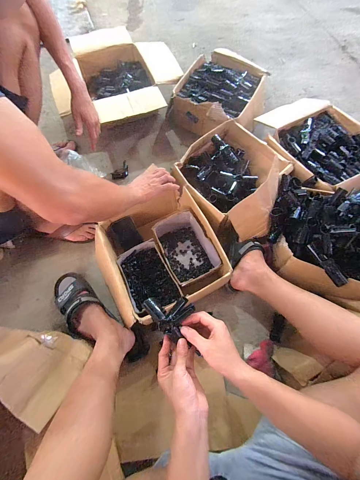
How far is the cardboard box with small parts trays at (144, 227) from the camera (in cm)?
66.4
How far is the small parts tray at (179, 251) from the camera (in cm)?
67.9
